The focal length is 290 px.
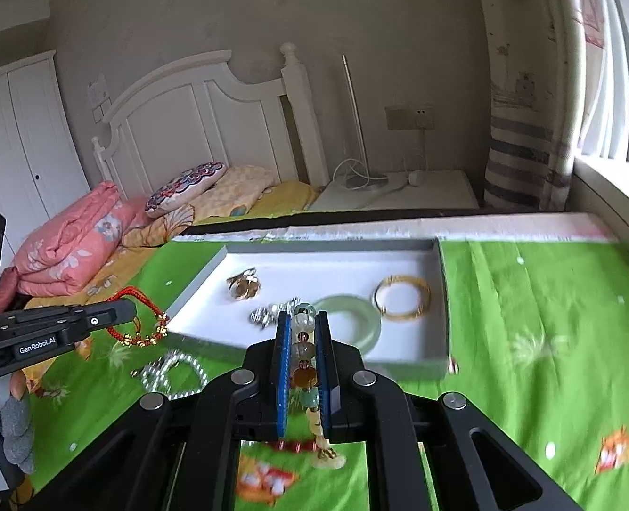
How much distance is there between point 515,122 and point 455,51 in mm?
392

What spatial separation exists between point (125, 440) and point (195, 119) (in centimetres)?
135.7

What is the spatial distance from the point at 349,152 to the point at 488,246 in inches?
32.26

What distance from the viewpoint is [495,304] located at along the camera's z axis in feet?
0.80

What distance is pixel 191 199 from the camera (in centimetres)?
97.2

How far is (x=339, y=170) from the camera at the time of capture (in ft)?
3.55

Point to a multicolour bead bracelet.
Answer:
(305,363)

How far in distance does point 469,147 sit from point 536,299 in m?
0.85

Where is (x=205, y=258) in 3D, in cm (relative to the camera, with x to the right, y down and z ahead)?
(-17.7, 0.6, 45.1)

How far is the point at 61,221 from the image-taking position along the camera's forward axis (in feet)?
2.77

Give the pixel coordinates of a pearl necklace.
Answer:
(172, 373)

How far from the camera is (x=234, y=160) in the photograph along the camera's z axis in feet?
3.92

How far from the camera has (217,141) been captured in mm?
1162

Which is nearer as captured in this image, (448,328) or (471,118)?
(448,328)

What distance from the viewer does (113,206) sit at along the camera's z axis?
106.3 cm

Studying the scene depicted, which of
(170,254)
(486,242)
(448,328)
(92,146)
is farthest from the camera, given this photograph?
(92,146)

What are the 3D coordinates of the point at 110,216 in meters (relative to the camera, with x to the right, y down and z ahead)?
(-0.880, -0.164, 1.020)

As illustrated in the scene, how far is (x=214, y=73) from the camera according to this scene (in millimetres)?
978

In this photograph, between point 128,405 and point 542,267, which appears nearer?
point 128,405
